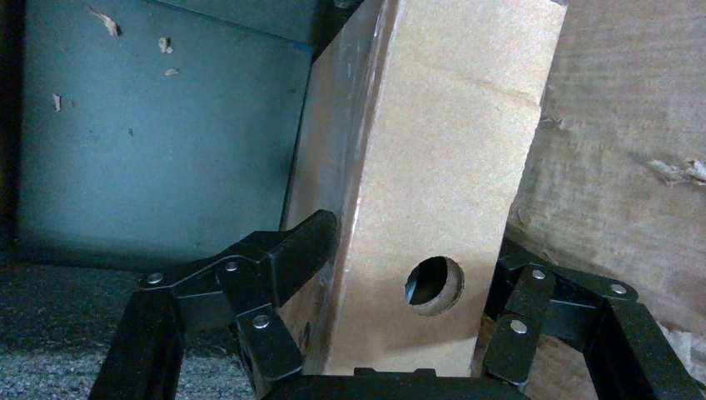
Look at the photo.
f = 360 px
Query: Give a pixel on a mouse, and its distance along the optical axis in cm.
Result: not in the image
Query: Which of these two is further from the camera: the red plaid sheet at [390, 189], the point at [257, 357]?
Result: no red plaid sheet in this image
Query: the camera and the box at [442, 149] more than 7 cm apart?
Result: yes
